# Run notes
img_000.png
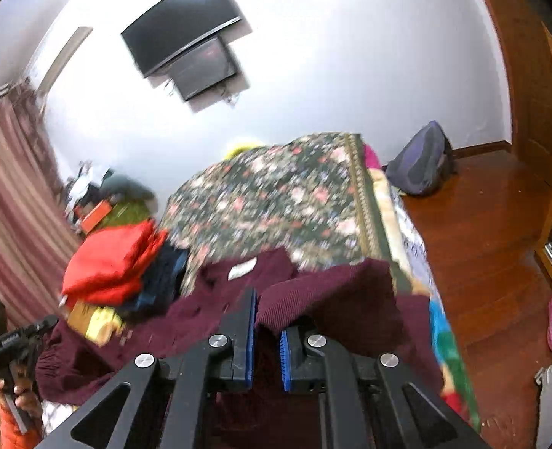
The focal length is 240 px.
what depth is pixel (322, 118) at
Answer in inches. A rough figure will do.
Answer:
approx. 52in
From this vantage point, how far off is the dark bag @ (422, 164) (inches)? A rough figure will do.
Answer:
approx. 43in
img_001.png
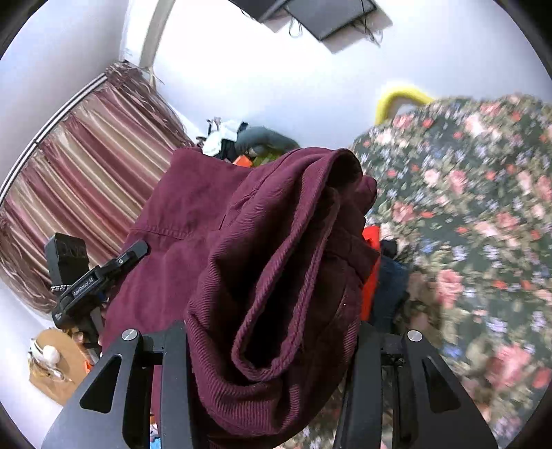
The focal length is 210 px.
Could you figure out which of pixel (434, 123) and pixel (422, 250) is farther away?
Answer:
pixel (434, 123)
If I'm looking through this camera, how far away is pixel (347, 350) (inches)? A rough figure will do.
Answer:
approx. 3in
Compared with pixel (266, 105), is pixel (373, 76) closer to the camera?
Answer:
yes
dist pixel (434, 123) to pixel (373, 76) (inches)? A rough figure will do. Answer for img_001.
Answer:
approx. 31in
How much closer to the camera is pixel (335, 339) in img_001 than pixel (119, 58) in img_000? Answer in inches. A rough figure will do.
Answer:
38in
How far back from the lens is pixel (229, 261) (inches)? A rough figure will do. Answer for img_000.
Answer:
approx. 16in
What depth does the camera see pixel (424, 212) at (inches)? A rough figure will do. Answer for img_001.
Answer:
approx. 12in
